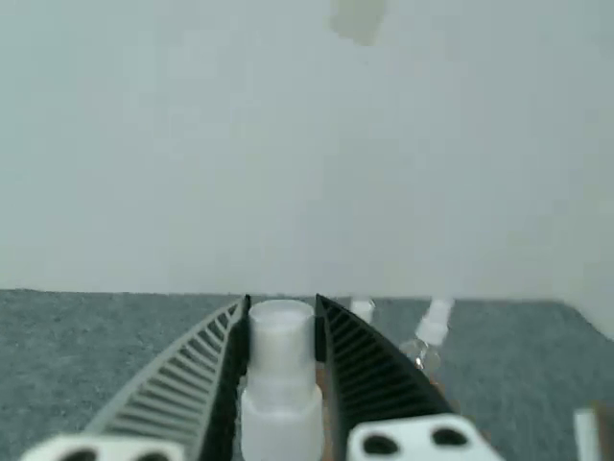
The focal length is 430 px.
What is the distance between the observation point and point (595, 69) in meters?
0.508

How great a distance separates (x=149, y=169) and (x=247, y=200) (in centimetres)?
11.1

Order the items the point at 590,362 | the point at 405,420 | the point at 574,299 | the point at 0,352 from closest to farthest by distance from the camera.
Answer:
1. the point at 405,420
2. the point at 0,352
3. the point at 590,362
4. the point at 574,299

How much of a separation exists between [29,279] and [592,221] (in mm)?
736

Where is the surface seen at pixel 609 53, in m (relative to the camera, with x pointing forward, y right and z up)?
(0.501, 0.353, 0.209)

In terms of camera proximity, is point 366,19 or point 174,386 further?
point 366,19

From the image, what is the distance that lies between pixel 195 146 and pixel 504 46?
1.165ft

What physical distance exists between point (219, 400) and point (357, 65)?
0.429m

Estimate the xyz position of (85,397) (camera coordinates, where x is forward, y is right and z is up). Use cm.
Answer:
(33.1, -16.8, -12.5)

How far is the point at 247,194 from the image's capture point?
19.70 inches

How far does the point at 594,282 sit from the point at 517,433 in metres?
0.413

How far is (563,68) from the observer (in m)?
0.501

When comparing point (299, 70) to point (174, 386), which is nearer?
point (174, 386)

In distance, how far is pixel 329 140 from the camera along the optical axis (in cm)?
48.9

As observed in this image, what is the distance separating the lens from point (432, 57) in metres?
0.468

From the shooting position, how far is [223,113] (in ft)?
1.475

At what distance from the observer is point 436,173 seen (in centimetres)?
53.7

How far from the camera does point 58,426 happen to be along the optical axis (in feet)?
1.002

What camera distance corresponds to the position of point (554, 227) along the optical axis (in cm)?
61.4

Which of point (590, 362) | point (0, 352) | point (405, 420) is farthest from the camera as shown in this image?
point (590, 362)

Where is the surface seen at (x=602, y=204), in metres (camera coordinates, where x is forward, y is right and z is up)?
(0.610, 0.416, 0.041)

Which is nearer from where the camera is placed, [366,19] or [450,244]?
[366,19]
